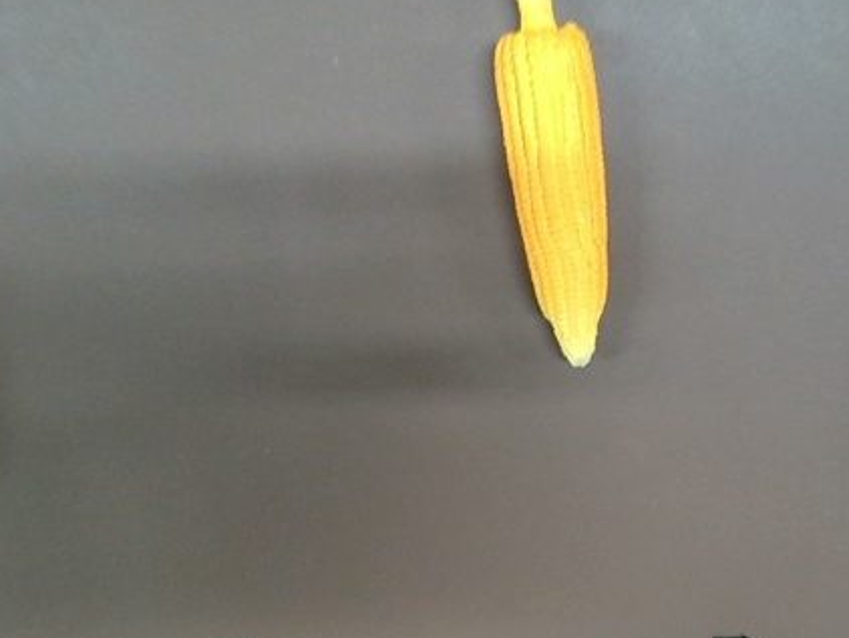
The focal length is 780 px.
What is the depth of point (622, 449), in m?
0.482
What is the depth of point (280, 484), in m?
0.500
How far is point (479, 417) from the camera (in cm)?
47.8
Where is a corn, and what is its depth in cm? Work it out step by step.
Pixel: (546, 89)
Opposite edges: (510, 170), (602, 156)
Span in pixels = √((602 - 510)² + (170 - 156)²) = 93 px
True span ≈ 4.6 cm
Depth = focal length · true span / span in pixels = 780 · 4.6 / 93 = 38.6 cm
